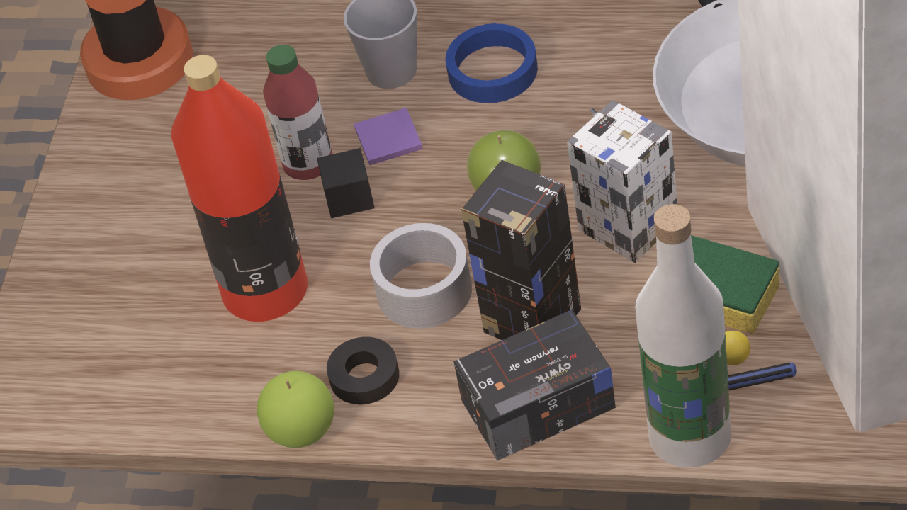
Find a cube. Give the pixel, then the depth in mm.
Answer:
[345,183], 2340 mm

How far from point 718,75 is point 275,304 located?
534 millimetres

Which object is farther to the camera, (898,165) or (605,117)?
(605,117)

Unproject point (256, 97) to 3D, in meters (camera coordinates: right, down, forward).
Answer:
(-0.212, -0.170, 2.504)

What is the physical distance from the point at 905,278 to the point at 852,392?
16.0cm

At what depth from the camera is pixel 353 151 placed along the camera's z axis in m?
2.37

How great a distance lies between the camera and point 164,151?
97.17 inches

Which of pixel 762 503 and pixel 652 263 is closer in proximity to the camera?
pixel 652 263

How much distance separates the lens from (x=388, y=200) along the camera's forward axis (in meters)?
2.38

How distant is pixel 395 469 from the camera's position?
7.103 feet

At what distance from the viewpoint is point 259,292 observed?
2261 mm

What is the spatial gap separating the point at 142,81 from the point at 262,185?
0.39m

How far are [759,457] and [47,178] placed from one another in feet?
2.74

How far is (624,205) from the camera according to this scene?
7.297 feet

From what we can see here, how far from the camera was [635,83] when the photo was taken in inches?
96.31

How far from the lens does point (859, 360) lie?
6.698 ft

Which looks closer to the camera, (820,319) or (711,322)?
(711,322)

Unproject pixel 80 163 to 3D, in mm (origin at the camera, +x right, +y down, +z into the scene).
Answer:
(-398, -97, 2472)
